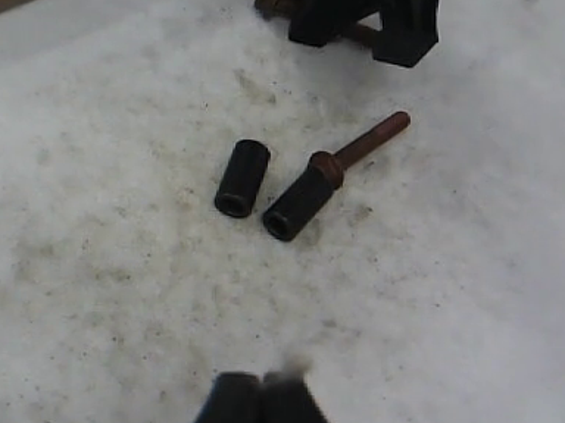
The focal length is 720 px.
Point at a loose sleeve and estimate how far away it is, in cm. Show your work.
Location: (242, 179)
Edges: (228, 216), (255, 142)
Size in the image = √((255 - 228)² + (216 - 142)²) = 79 px
True size ≈ 3.7 cm
Distance = focal length × true size / size in the image = 720 × 3.7 / 79 = 33.7 cm
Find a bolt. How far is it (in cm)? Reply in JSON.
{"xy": [303, 203], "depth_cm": 32.8}
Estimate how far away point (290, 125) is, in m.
0.366
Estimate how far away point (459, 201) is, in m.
0.372
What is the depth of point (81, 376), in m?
0.280
